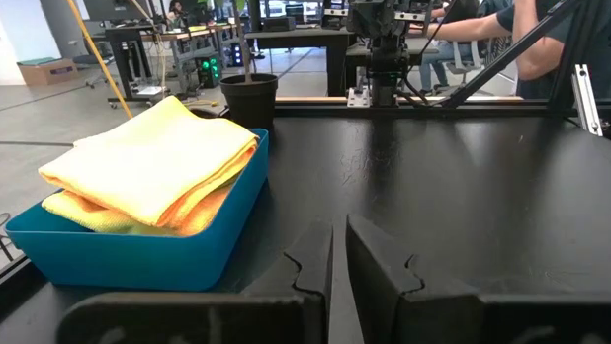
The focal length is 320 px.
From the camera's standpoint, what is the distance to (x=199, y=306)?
0.035 m

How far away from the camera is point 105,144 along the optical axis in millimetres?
355

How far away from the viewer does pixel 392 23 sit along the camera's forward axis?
0.538 m

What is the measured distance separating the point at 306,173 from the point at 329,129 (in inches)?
7.53

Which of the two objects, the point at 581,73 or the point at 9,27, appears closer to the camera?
the point at 581,73

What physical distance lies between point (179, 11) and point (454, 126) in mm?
3806

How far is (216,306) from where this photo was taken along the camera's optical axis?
0.035 metres

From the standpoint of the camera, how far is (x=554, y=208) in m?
0.380

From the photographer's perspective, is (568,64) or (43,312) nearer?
(43,312)

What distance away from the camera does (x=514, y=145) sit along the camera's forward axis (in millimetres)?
546

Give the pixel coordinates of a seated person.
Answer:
[485,22]

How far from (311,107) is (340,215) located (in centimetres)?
41.6

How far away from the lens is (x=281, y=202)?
0.422 metres

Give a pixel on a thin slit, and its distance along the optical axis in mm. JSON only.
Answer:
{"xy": [339, 265], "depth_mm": 310}

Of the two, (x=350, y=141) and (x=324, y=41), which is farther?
(x=324, y=41)

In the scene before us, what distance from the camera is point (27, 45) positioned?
4.362 m

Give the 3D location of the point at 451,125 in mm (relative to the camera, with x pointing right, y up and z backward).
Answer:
(299, 96, -649)

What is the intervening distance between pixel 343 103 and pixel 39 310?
657 mm

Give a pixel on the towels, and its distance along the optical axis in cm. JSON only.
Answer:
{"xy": [153, 155], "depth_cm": 35.3}

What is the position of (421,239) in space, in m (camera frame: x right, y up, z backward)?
(0.125, -0.073, -0.340)
